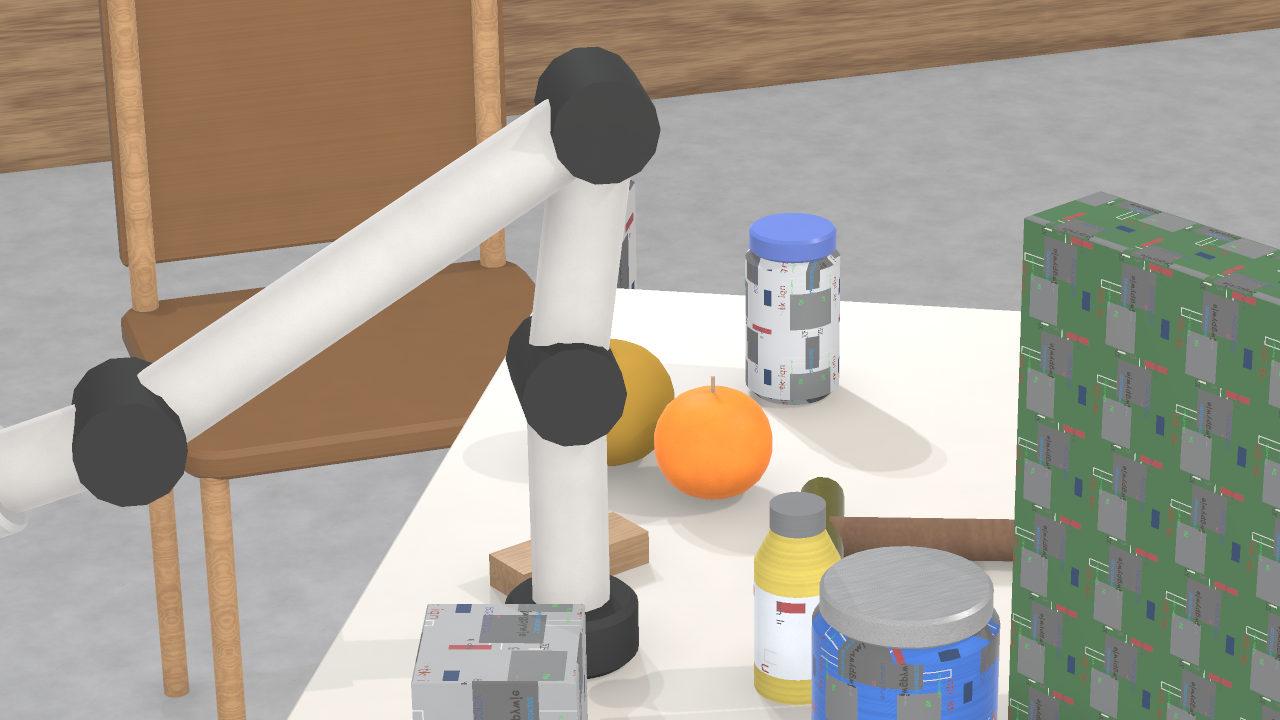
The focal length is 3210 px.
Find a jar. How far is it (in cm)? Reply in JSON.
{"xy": [792, 308], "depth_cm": 204.9}
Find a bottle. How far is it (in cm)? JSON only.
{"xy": [789, 595], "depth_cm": 168.7}
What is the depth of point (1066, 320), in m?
1.576
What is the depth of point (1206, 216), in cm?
490.9
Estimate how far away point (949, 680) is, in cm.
148.9
